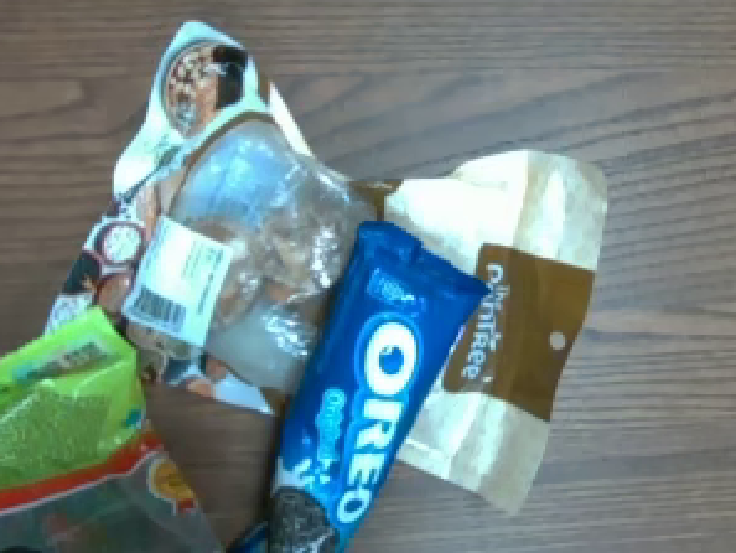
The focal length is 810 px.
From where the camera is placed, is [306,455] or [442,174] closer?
[306,455]

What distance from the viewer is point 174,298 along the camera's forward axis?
350mm

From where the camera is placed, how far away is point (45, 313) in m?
0.381

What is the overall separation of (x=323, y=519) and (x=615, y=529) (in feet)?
0.494

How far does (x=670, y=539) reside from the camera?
37.9 centimetres

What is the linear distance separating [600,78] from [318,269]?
180 millimetres

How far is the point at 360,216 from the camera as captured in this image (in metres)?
0.344

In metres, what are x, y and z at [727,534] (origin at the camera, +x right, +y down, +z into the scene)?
(0.180, 0.130, 0.380)

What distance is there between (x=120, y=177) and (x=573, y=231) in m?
0.201

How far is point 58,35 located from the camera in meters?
0.394

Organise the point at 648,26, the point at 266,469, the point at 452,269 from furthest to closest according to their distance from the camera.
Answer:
the point at 648,26, the point at 266,469, the point at 452,269

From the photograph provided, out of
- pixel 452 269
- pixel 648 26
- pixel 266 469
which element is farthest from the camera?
pixel 648 26

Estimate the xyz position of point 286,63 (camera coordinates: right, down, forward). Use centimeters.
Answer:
(-3.7, -10.1, 39.6)

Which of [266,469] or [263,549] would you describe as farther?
[266,469]

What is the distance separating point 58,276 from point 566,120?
0.823 feet

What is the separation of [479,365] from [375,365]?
53 mm

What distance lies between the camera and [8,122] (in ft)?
1.277

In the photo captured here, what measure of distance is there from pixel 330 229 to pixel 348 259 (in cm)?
1.4

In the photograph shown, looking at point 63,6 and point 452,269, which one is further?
point 63,6

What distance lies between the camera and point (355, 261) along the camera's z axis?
32.3cm

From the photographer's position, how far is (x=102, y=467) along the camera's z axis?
13.63 inches

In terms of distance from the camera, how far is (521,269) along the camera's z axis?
0.338 meters

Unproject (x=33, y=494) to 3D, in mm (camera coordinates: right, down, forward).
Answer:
(-127, 84, 321)
